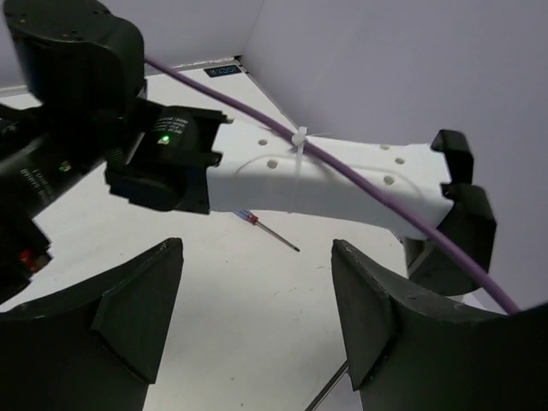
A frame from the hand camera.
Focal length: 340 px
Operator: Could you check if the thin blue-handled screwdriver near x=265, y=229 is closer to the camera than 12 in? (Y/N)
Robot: N
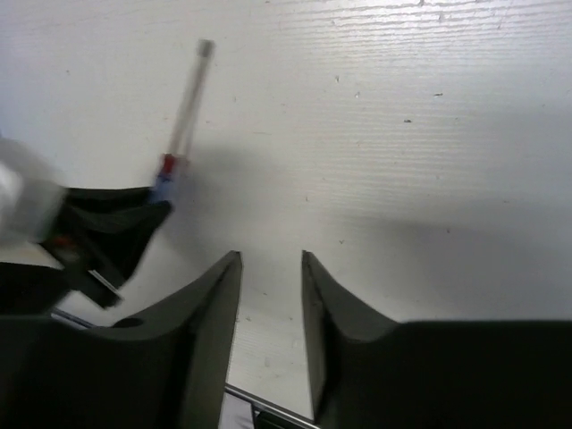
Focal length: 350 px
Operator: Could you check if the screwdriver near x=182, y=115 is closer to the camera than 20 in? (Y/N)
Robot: Y
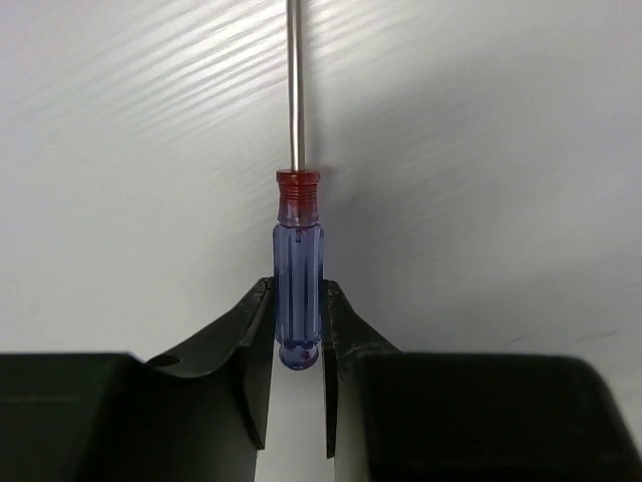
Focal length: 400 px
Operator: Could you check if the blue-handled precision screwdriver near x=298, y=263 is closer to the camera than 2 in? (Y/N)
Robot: N
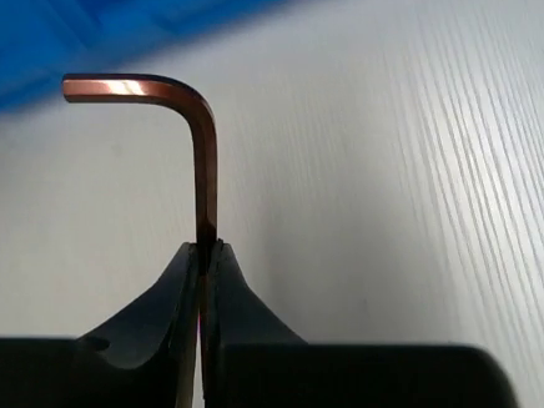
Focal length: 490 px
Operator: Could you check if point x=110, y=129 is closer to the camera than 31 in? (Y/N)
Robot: Y
